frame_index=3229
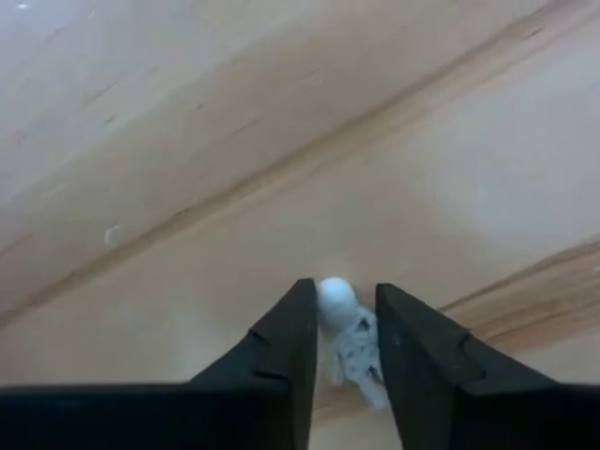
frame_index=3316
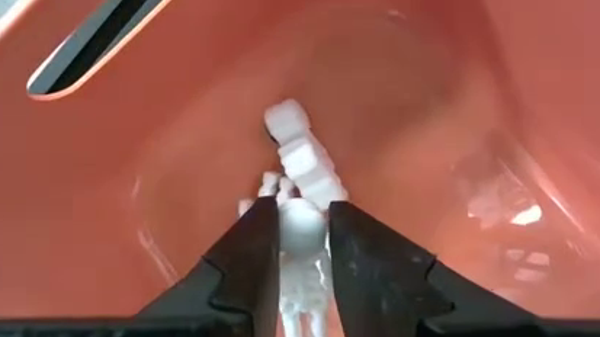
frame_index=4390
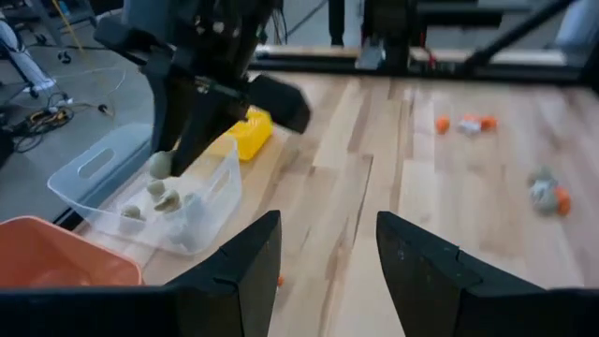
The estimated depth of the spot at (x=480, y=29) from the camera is 33.9 in.
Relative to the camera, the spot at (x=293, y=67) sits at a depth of 28.4 in.
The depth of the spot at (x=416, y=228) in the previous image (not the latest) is 5.6 in.
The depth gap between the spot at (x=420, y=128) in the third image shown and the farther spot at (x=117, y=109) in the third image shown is 82.4 in.
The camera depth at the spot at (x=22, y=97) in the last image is 113.1 in.
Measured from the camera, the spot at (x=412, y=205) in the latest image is 15.1 in away.
